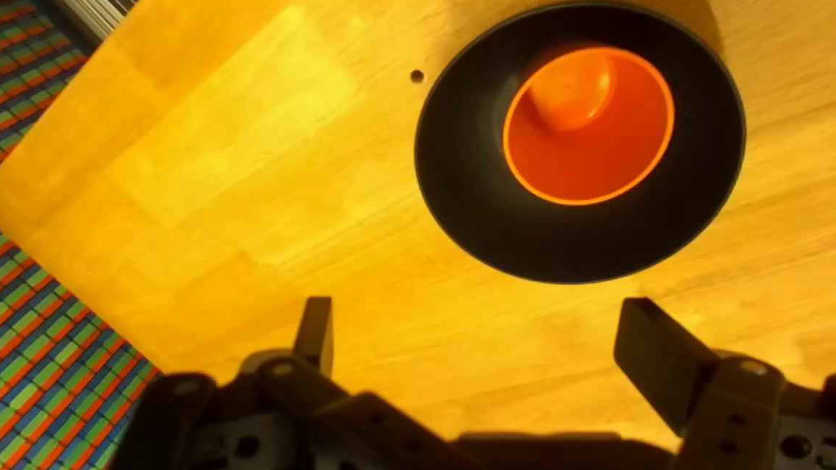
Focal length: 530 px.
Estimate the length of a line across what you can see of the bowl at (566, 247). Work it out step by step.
Actual size ≈ 16.6 cm
Opposite edges: (415, 142), (744, 142)
Apparent size = 744 - 415 = 329 px
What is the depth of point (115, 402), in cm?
79.5
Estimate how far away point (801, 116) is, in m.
0.308
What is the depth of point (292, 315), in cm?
56.6
